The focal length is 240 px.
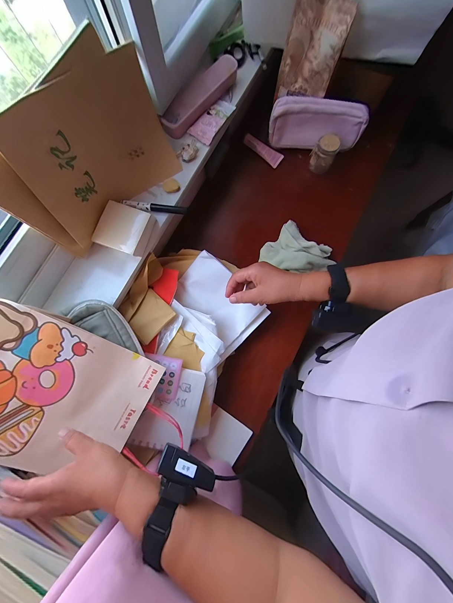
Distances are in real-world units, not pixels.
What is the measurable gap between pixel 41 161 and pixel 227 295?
0.319 metres

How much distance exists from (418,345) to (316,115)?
1.908 feet

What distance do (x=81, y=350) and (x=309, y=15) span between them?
0.710 meters

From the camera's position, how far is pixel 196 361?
44.7 centimetres

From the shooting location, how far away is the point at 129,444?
0.416 metres

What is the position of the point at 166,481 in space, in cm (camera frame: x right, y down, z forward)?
(-6.9, 20.7, 27.1)

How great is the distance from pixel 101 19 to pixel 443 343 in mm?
558

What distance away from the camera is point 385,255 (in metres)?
1.642

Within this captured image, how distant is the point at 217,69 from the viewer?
0.464 meters

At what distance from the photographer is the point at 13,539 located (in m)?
0.280

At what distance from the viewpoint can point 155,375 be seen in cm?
39.7

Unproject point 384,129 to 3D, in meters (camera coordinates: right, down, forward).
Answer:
(0.558, -0.608, 0.836)

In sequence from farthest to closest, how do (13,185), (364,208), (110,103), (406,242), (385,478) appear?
(406,242), (364,208), (110,103), (13,185), (385,478)

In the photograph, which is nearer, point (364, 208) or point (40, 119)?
point (40, 119)

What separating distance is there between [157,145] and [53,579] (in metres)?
0.628

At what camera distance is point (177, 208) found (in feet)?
1.456

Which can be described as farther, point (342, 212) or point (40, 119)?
point (342, 212)

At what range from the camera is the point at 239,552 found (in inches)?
9.51

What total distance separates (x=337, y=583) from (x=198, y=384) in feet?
0.943

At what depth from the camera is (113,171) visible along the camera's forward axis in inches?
16.18

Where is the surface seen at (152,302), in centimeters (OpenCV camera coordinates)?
(-14.5, 0.2, 46.6)

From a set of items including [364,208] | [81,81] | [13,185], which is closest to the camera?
[13,185]
